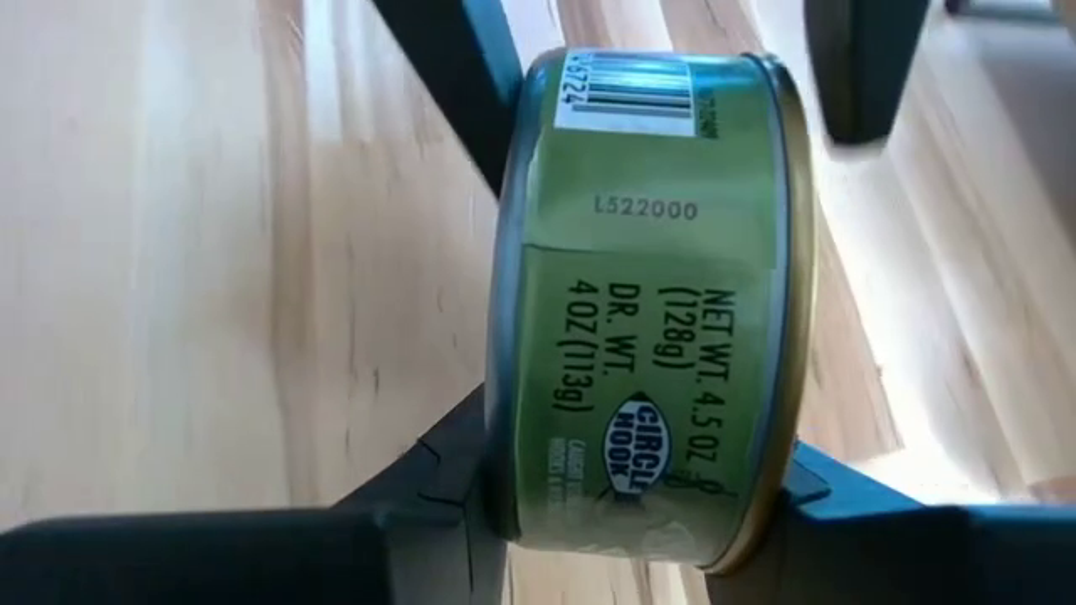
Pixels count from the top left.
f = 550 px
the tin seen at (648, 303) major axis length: 6.7 cm.
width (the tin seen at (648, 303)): 3.5 cm.
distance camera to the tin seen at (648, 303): 6.0 cm.
